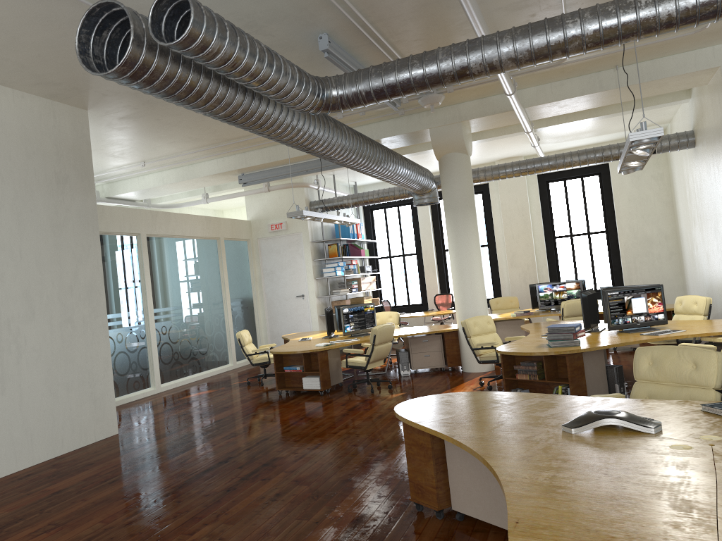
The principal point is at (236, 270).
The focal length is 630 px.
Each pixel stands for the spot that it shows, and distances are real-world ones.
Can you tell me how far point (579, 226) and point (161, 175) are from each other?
16.5 m

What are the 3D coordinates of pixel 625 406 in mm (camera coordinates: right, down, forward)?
(2528, 887, 4063)

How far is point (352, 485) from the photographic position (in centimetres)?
532

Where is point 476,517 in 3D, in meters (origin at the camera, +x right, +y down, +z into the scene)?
(1.61, 1.65, 4.17)

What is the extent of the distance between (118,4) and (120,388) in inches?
311

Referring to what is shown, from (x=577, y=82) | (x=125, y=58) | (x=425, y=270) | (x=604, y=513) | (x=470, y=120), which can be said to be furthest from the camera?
(x=425, y=270)

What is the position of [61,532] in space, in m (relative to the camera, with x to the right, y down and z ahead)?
(-1.37, 2.06, 4.92)

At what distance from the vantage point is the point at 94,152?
36.0 feet

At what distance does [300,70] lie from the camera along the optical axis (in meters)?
5.52

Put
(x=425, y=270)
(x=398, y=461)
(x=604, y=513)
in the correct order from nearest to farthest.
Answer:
(x=604, y=513) → (x=398, y=461) → (x=425, y=270)

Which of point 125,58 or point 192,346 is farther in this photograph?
point 192,346

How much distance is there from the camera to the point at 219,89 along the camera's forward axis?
17.2 ft

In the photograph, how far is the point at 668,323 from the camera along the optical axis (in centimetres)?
830

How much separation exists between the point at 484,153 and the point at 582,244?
31.9 feet

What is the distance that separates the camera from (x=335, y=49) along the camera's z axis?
6.89 meters

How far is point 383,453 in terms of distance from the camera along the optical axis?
20.3ft

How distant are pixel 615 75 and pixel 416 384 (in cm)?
543

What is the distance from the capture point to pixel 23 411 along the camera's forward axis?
23.4 feet

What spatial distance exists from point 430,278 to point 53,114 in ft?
40.1

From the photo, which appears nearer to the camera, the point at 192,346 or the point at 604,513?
the point at 604,513

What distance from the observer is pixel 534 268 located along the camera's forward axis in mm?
15763

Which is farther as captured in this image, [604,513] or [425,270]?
[425,270]

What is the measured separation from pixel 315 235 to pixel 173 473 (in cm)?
994
